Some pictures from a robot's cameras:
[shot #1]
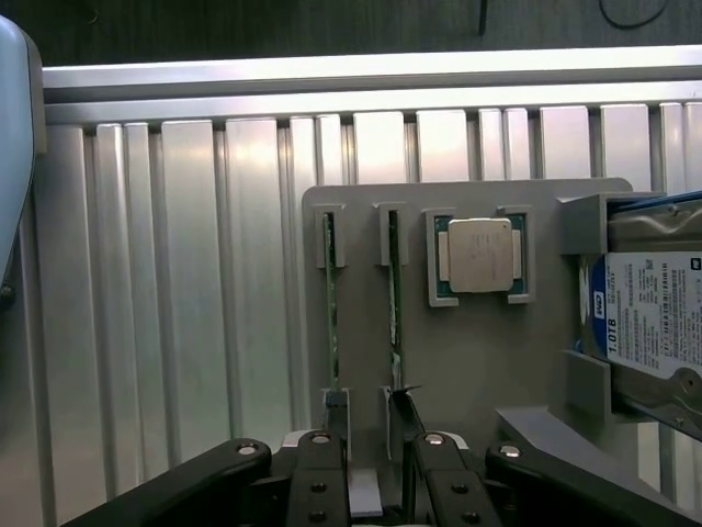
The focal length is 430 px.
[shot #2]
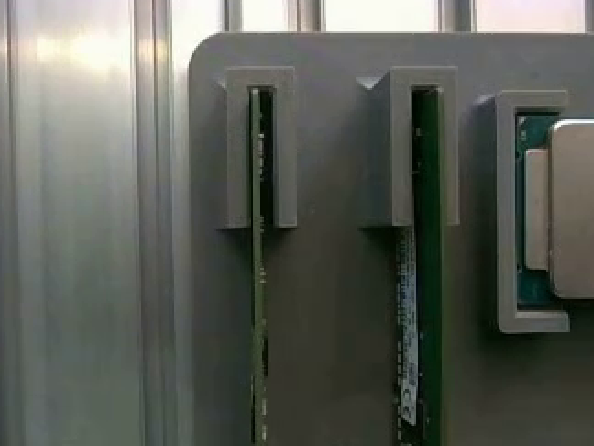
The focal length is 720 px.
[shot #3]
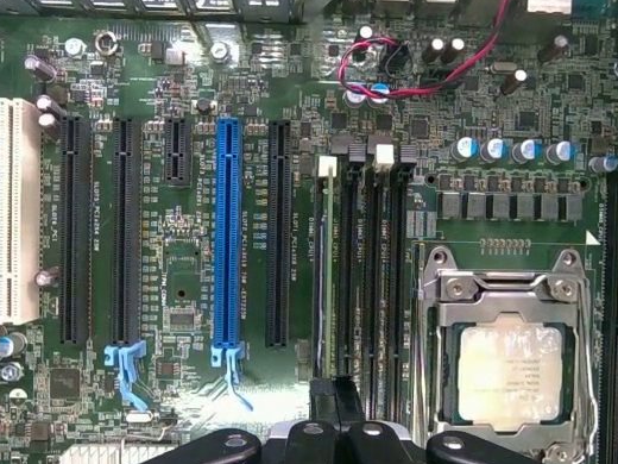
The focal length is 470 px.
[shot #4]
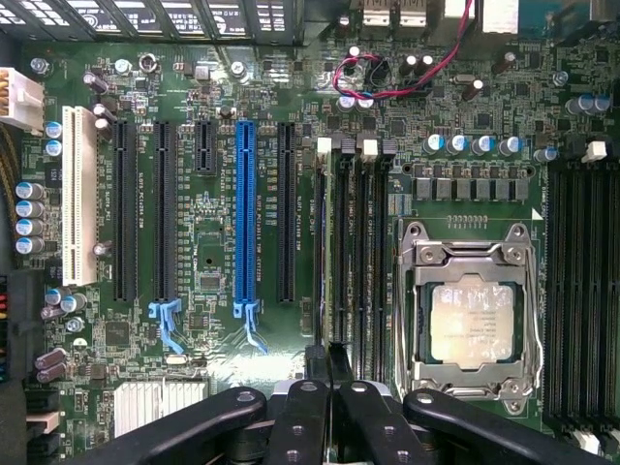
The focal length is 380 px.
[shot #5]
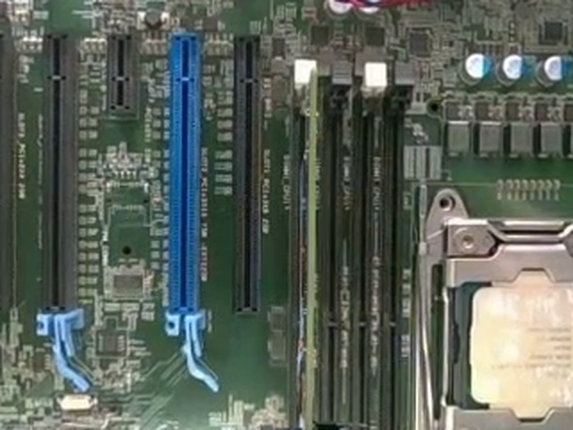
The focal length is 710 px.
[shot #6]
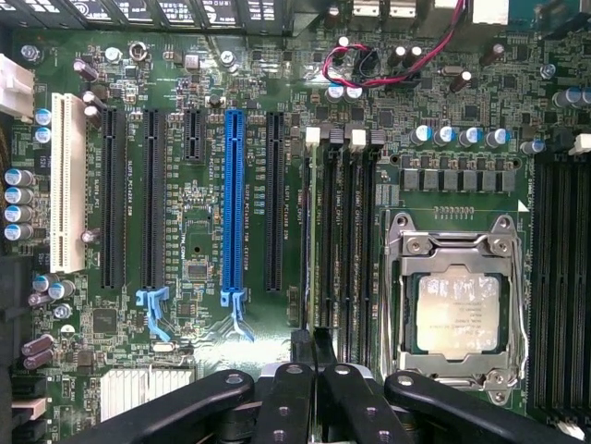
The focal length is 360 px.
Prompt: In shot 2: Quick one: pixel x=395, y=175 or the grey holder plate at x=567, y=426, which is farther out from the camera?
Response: the grey holder plate at x=567, y=426

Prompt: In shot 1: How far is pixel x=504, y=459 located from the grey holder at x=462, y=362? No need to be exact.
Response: ~17 cm

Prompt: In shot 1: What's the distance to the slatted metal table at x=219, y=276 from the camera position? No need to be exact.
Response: ~27 cm

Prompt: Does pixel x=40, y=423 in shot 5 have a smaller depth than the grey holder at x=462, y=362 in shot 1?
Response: yes

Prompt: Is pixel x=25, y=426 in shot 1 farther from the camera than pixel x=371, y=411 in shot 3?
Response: yes

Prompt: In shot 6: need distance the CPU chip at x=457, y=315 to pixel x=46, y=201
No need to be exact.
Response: ~22 cm

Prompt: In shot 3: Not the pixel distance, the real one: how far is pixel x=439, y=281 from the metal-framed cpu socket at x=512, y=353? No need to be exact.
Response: ~4 cm

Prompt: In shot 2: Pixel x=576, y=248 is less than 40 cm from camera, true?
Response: yes

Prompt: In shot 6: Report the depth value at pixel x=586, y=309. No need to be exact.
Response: ~20 cm

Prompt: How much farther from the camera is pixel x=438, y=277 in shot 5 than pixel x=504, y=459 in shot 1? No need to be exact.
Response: 14 cm

